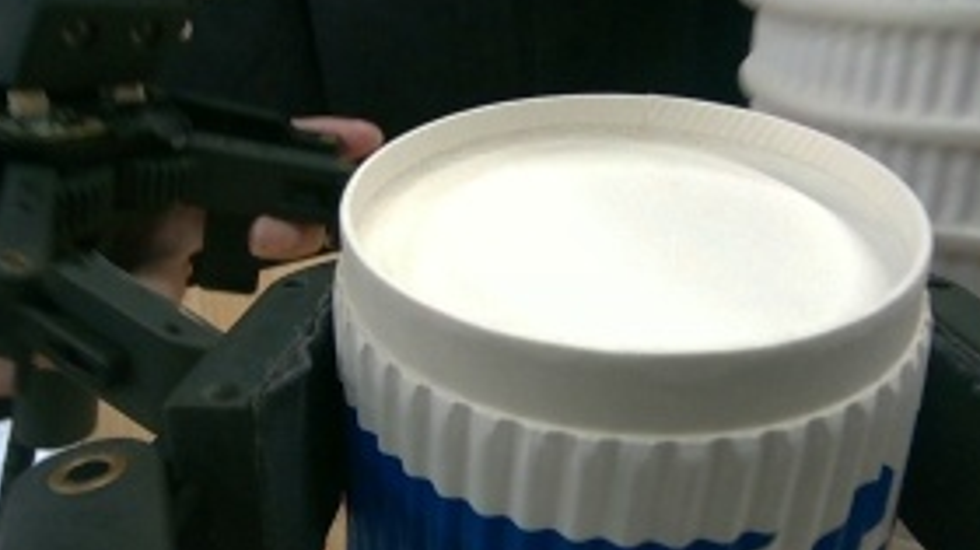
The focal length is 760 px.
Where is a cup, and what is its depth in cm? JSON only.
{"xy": [624, 425], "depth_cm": 5.9}
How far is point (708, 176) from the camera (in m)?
0.093
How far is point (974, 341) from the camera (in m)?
0.079
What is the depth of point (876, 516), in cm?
7.2
